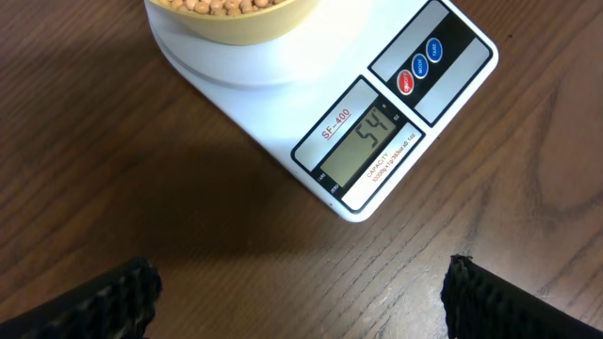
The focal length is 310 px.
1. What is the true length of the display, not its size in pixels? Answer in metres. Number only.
0.050
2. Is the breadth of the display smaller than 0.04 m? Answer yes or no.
yes
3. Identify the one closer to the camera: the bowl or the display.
bowl
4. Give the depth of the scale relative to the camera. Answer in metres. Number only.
0.187
